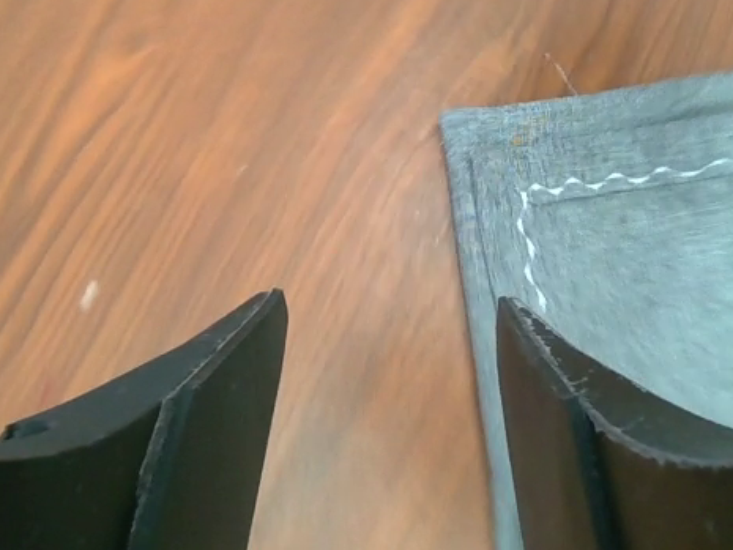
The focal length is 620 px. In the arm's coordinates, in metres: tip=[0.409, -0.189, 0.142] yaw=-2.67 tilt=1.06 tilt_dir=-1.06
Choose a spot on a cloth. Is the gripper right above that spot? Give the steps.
Cloth: at (713, 230)
Spot straight below the gripper: (421, 326)
Offset right in the picture ≈ 0.130 m
Offset up in the picture ≈ 0.041 m
Picture right, in the arm's axes = (cos(yaw), sin(yaw)) = (cos(-2.67), sin(-2.67)) = (-0.891, -0.454)
Picture up, in the arm's axes = (-sin(yaw), cos(yaw)) = (0.454, -0.891)
Move = offset right × picture right + offset up × picture up = 0.130 × (-0.891, -0.454) + 0.041 × (0.454, -0.891) = (-0.097, -0.096) m
Goal = tip + move = (0.409, -0.189) + (-0.097, -0.096) = (0.312, -0.285) m
Distance to move = √((-0.097)² + (-0.096)²) = 0.136 m
Lined up (within 0.02 m)? 0.136 ≥ 0.02, so no
